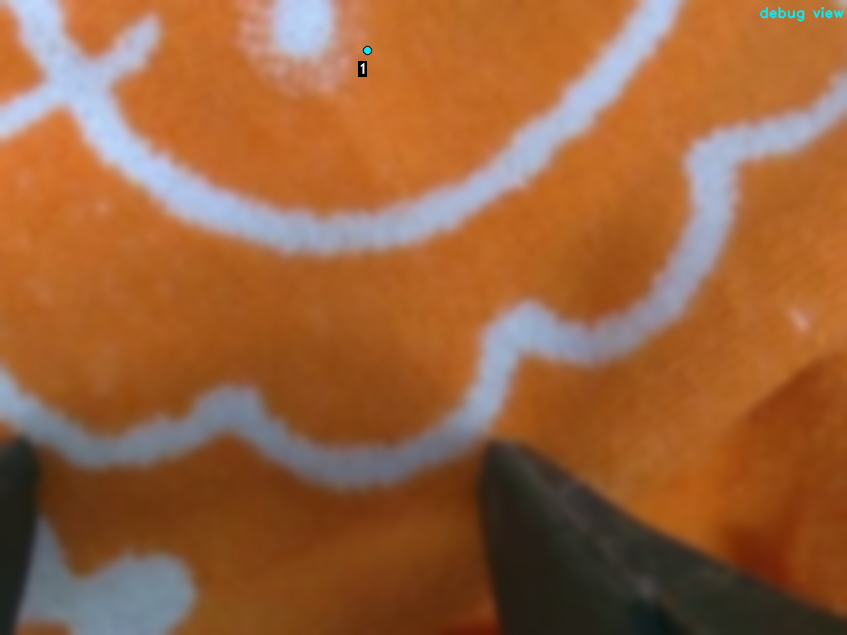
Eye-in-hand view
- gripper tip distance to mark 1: 60 millimeters
